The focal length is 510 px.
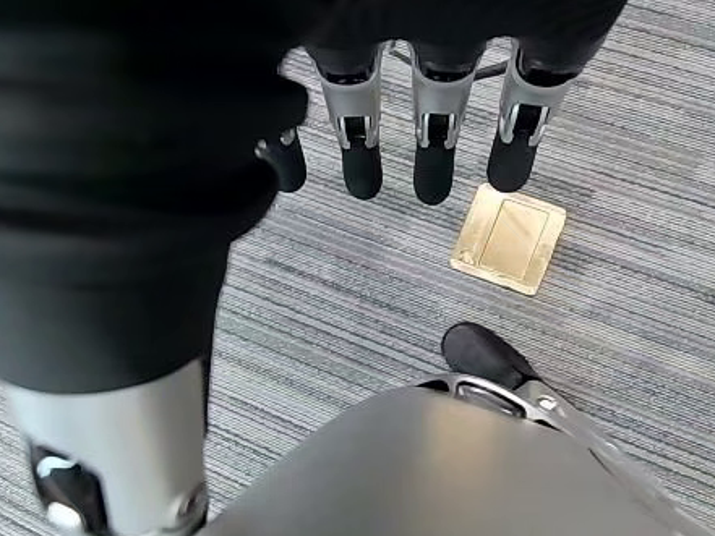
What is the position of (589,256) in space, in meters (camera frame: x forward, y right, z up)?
(0.556, 0.258, 0.013)

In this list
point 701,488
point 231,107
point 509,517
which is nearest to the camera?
point 231,107

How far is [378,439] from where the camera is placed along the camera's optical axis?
0.455 ft

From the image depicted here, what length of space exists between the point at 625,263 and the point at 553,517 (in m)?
0.494

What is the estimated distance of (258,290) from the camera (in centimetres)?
60.6

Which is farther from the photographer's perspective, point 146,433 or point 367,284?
point 367,284

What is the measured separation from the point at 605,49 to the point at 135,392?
0.663 metres

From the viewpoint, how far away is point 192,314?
7.2 centimetres

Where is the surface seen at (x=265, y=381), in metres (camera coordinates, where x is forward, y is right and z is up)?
(0.586, -0.105, -0.131)

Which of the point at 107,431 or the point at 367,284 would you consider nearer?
the point at 107,431

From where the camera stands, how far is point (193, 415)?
79 mm

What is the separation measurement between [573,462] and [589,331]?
17.05 inches

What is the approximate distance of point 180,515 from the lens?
83 millimetres

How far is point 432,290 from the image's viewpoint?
0.565 meters

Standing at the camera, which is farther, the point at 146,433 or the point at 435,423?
the point at 435,423

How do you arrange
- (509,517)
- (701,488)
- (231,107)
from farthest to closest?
(701,488) > (509,517) > (231,107)

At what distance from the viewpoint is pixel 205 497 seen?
0.092 m

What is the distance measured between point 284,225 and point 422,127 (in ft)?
1.494

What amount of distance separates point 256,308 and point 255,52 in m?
0.556

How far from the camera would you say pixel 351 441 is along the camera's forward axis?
0.455 feet

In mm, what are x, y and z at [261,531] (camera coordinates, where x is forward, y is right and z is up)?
(104, -20, -55)

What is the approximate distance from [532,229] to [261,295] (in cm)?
31.7

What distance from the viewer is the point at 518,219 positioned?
56.5cm
